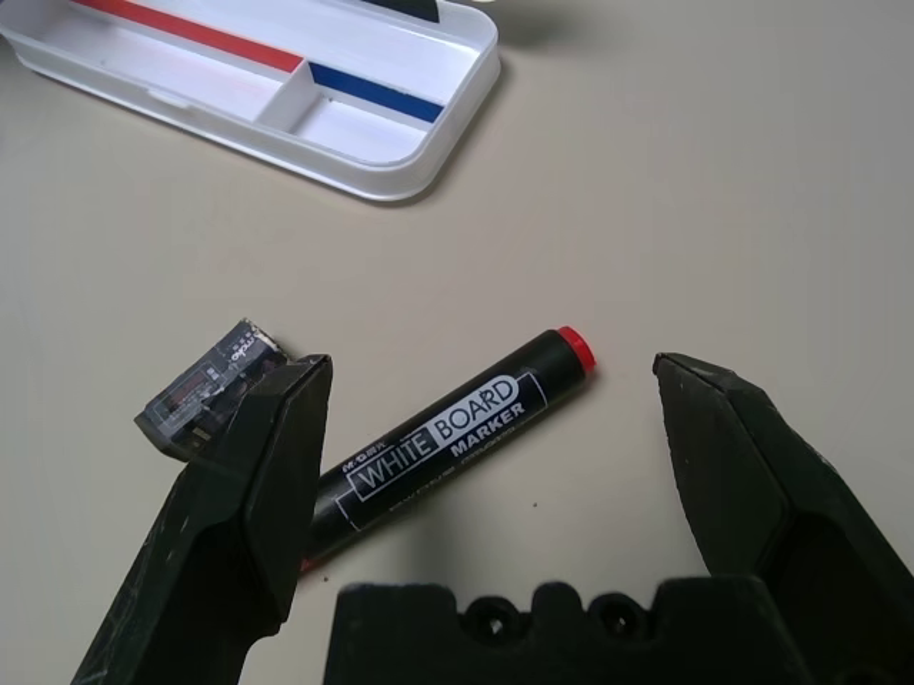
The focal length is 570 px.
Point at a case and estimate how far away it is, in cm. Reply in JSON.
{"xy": [353, 93], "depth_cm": 21.5}
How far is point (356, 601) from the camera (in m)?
0.061
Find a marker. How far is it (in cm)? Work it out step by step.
Pixel: (471, 420)
Edges: (418, 415), (454, 471)
Size in the image = √((454 − 418)² + (471 − 415)²) = 67 px
Actual size ≈ 1.8 cm
Depth = focal length × actual size / size in the image = 570 × 1.8 / 67 = 15.3 cm
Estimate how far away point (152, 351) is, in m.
0.179
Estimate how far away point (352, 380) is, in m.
0.172
